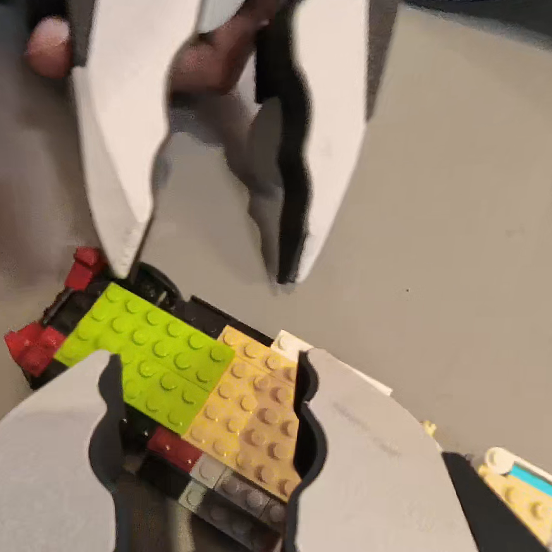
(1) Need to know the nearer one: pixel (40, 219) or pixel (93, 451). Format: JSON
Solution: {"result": "pixel (93, 451)"}
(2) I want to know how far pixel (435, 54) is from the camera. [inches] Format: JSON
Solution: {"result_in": 11.3}
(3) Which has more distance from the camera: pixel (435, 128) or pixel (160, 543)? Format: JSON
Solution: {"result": "pixel (435, 128)"}
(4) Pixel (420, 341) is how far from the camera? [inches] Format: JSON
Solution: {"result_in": 7.8}
